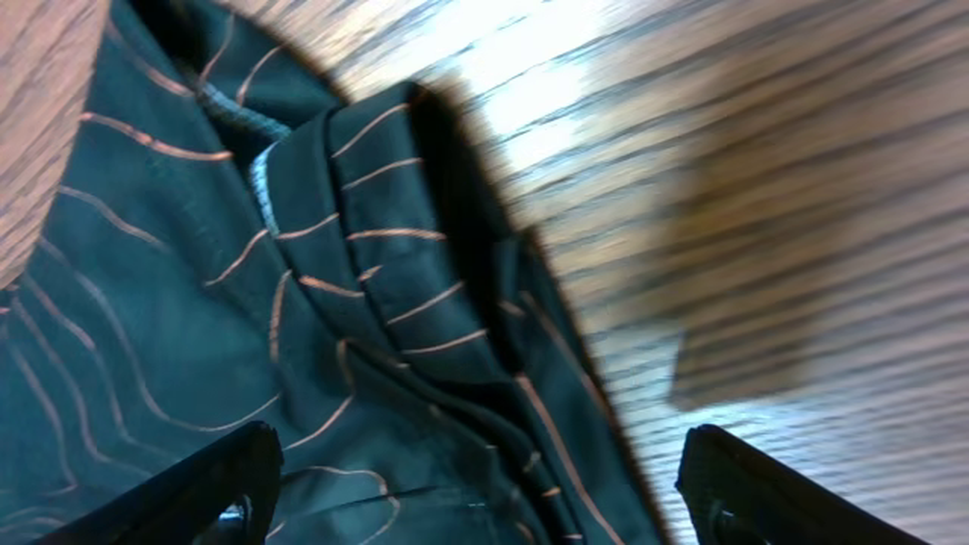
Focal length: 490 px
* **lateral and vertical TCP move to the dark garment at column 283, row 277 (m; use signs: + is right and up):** (-0.036, 0.032)
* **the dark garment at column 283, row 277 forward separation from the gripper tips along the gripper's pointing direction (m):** 0.010
